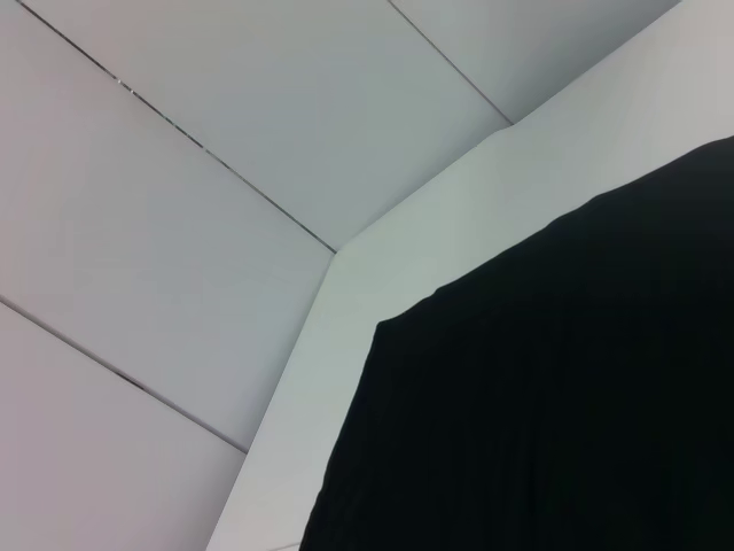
Is the gap between the camera and pixel (251, 53) smaller than 43 cm?
Options: Yes | No
-> No
Give me the depth of pixel (276, 96).
Options: 61.3 cm | 107.6 cm
-> 107.6 cm
Quick one: depth of pixel (180, 49)?
Options: 170.4 cm | 276.7 cm | 104.9 cm
-> 104.9 cm
What's farther from the viewpoint: pixel (459, 207) or pixel (358, 139)?
Options: pixel (459, 207) | pixel (358, 139)
-> pixel (358, 139)
Estimate the camera's range to pixel (120, 146).
Options: 110.7 cm | 217.2 cm
-> 110.7 cm
Work out how far pixel (157, 189) is from the camera's viewpoint.
Options: 38.3 cm | 112.5 cm | 65.6 cm | 22.4 cm
-> 112.5 cm
how far apart pixel (120, 146) and pixel (157, 189)
Options: 8.6 cm | 4.6 cm
-> 8.6 cm
